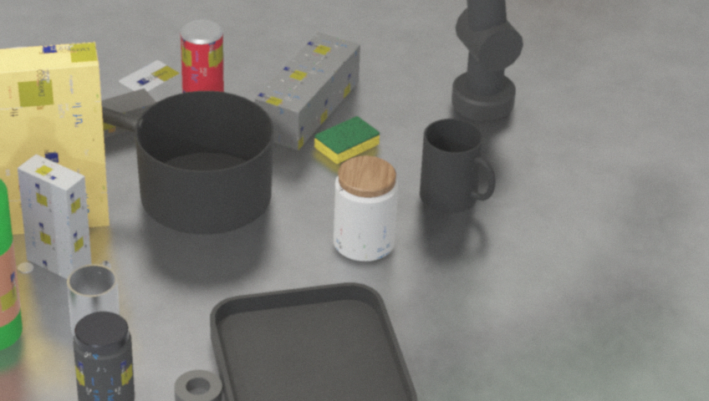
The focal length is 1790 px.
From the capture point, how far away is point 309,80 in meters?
2.760

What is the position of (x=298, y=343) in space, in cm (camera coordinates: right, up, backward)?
(-7.5, -19.2, -239.5)

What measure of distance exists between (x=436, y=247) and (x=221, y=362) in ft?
1.327

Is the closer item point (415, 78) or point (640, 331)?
point (640, 331)

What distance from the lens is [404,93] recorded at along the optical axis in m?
2.869

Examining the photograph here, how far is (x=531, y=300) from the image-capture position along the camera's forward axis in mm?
2484

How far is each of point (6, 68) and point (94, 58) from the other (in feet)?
0.385

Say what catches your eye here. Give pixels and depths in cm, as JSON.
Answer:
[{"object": "card", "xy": [149, 76], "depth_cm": 288.1}]

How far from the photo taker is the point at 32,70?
2.394 metres

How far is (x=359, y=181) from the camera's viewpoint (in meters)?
2.471

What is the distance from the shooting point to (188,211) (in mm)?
2548

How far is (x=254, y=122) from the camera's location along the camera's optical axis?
2.651 meters

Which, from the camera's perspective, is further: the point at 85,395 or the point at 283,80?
the point at 283,80

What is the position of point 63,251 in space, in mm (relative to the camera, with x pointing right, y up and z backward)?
(-400, -71, -2458)

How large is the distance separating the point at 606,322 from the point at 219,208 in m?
0.567

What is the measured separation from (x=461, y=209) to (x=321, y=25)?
0.538 metres

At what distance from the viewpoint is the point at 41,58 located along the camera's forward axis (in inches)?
95.08

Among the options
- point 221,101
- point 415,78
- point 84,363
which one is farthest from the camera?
point 415,78
